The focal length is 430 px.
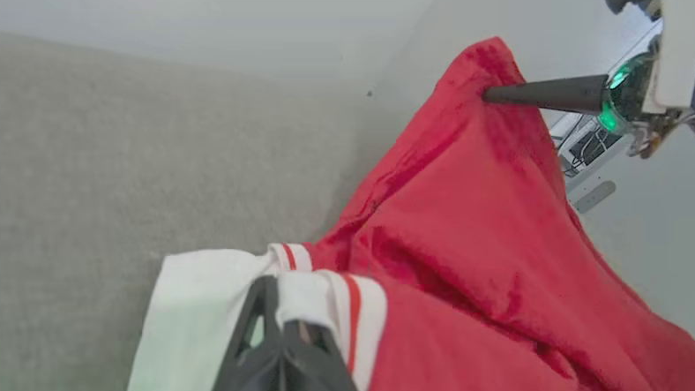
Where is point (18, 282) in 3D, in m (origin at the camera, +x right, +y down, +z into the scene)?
(-0.124, 0.033, 0.145)

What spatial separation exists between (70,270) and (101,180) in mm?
58

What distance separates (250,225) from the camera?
0.235 metres

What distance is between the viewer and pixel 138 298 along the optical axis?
16.7cm

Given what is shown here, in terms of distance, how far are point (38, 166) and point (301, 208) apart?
14.6 cm

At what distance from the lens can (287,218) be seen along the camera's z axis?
0.844 feet

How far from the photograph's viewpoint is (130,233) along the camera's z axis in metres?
0.189

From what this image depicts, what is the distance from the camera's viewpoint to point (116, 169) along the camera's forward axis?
213 mm

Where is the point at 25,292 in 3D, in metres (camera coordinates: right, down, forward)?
(-0.120, 0.036, 0.143)

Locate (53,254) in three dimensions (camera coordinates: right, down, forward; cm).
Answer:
(-12.0, 2.4, 16.0)

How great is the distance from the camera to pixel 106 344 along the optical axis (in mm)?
147

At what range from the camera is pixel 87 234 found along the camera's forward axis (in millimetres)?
176

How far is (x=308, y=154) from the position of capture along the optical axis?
321mm

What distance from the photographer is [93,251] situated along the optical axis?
17.2cm
